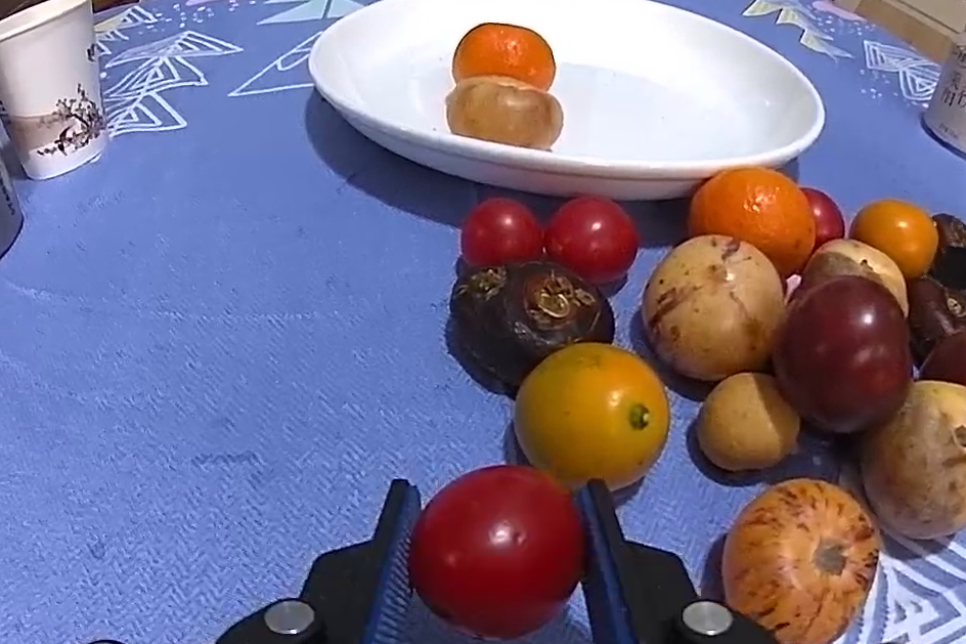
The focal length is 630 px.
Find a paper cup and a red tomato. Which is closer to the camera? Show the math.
Paper cup: pixel (44, 85), depth: about 22.3 cm
Red tomato: pixel (496, 550), depth: about 9.9 cm
Comparison: 9.9 < 22.3
Answer: red tomato
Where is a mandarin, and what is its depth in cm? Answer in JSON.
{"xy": [505, 54], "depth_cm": 25.7}
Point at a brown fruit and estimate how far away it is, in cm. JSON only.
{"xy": [505, 112], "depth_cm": 22.1}
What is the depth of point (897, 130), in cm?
35.4
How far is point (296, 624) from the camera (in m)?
0.076
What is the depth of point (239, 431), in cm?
16.4
